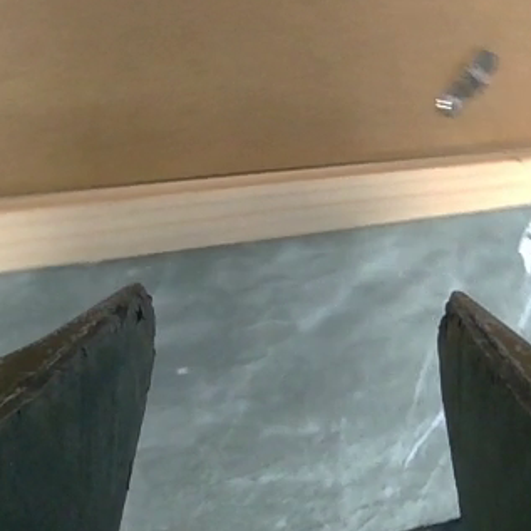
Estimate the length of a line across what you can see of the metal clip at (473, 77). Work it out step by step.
True size ~ 2.3 cm
Edges: (441, 113), (495, 55)
Apparent size = sqrt((495 - 441)**2 + (113 - 55)**2) = 79 px
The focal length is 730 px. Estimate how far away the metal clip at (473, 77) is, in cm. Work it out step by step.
Distance = focal length * true size / apparent size = 730 * 2.3 / 79 = 21.3 cm
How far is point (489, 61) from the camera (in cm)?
21.1
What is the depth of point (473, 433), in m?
0.11
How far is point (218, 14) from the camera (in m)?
0.18
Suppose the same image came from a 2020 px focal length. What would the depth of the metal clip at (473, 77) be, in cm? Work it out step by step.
Distance = focal length * true size / apparent size = 2020 * 2.3 / 79 = 58.8 cm
